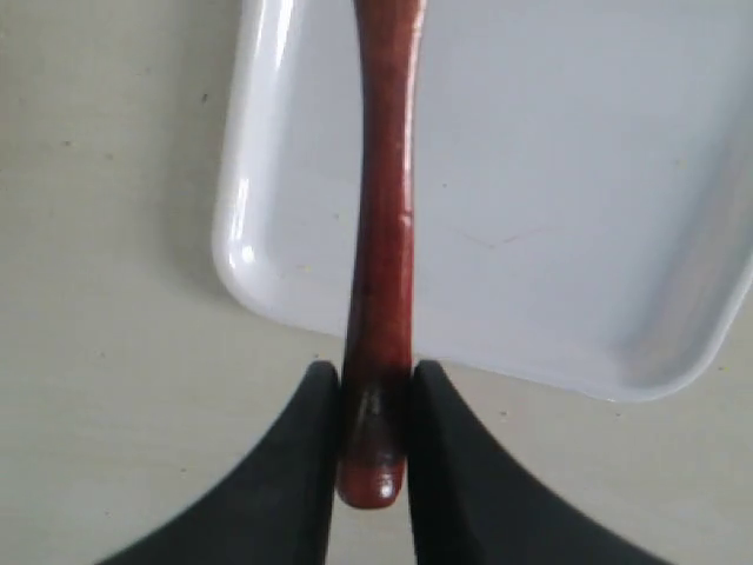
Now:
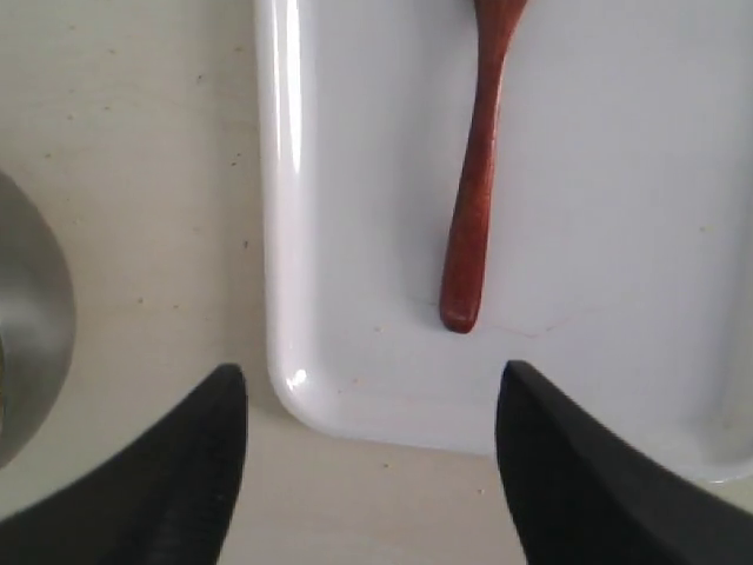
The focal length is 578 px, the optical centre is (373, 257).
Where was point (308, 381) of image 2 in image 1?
[252, 259]
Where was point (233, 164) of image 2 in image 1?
out of view
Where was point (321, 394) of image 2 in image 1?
[264, 276]
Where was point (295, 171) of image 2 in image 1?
[273, 22]
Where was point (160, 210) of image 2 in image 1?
[102, 38]
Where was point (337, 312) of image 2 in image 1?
[294, 191]
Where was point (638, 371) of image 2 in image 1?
[581, 293]
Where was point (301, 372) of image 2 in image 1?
[246, 249]
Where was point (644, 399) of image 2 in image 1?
[580, 320]
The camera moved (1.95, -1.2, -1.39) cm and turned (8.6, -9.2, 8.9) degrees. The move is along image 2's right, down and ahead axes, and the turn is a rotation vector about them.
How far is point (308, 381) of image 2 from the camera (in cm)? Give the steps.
Match in image 1: (252, 259)
Lens distortion: small
With the camera's turn undone = (252, 259) rotated by (-8.6, 9.2, -8.9) degrees = (354, 357)
Parallax in x = 354 - 308 = 46 px
Pixels from centre = 354 - 373 = -19 px
Depth = (focal length × move right - pixels from centre × move ahead) / parallax = (578 × 1.95 - (-19) × (-1.39)) / 46 = (1127.1 - 26.41) / 46 = 1100.69 / 46 = 23.9 cm
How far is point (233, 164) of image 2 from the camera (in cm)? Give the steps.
Match in image 1: out of view, so can't triangulate
Depth ≈ 23.2 cm
